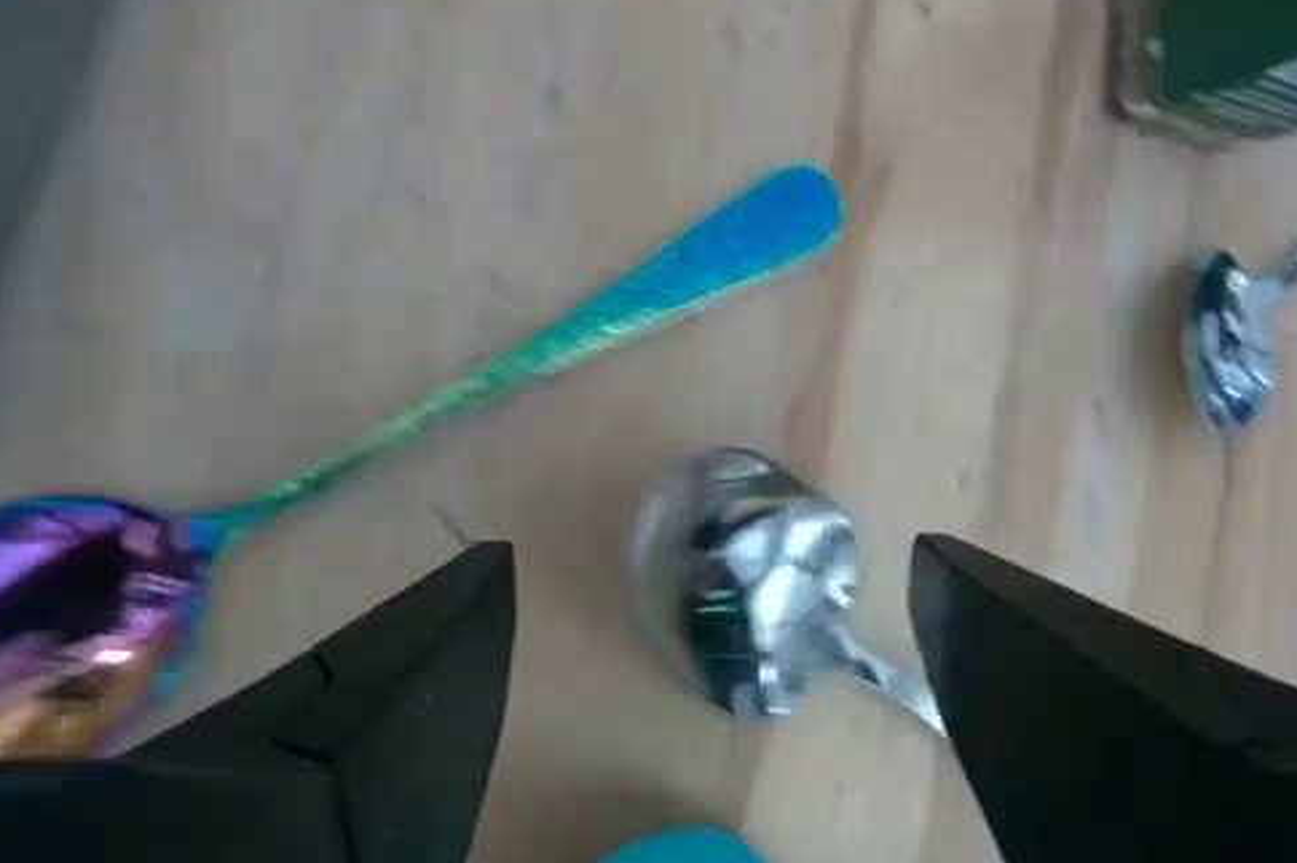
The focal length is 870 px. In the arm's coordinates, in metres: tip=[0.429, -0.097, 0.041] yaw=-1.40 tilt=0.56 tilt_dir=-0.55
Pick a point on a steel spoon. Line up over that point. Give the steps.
Steel spoon: pixel (759, 588)
Going straight down, the gripper lands at: (595, 540)
Gap right in the image ≈ 0.017 m
Gap up in the image ≈ -0.006 m
Image right, in the arm's axes = (cos(yaw), sin(yaw)) = (cos(-1.40), sin(-1.40)) = (0.170, -0.985)
Image up, in the arm's axes = (-sin(yaw), cos(yaw)) = (0.985, 0.170)
Move = gap right × image right + gap up × image up = 0.017 × (0.170, -0.985) + (-0.006) × (0.985, 0.170) = (-0.003, -0.018) m
Target = tip + move = (0.429, -0.097) + (-0.003, -0.018) = (0.426, -0.115) m
Distance to move = √((-0.003)² + (-0.018)²) = 0.018 m
Lined up already (within 0.02 m)? 0.018 < 0.02, so yes
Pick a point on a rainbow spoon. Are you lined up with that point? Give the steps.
Rainbow spoon: pixel (320, 475)
Going straight down, the gripper lands at: (595, 540)
Gap right in the image ≈ -0.045 m
Gap up in the image ≈ 0.011 m
Image right, in the arm's axes = (cos(yaw), sin(yaw)) = (cos(-1.40), sin(-1.40)) = (0.170, -0.985)
Image up, in the arm's axes = (-sin(yaw), cos(yaw)) = (0.985, 0.170)
Move = gap right × image right + gap up × image up = -0.045 × (0.170, -0.985) + 0.011 × (0.985, 0.170) = (0.003, 0.046) m
Target = tip + move = (0.429, -0.097) + (0.003, 0.046) = (0.432, -0.051) m
Distance to move = √(0.003² + 0.046²) = 0.046 m
Lined up (within 0.02 m)? 0.046 ≥ 0.02, so no
